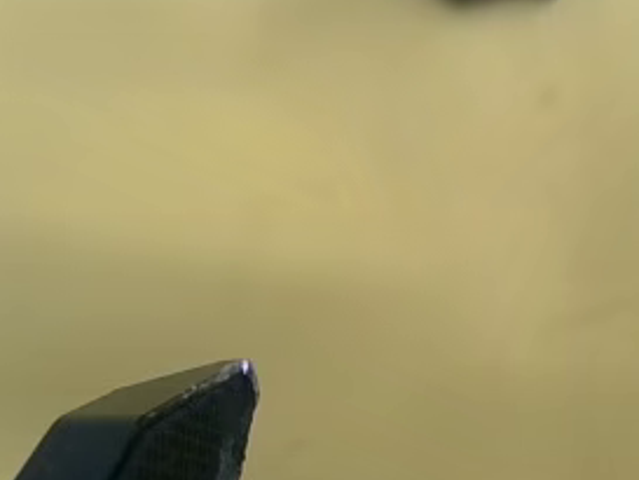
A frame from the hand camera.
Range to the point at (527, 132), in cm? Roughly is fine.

Around 20cm.

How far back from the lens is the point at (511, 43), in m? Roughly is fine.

The camera is 0.21m from the point at (511, 43).

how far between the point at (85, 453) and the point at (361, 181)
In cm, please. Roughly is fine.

About 13cm, straight-line.

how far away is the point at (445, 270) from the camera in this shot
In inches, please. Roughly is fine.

Roughly 7in.

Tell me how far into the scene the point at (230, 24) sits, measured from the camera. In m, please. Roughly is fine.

0.22m, roughly.

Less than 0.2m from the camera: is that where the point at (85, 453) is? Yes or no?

yes

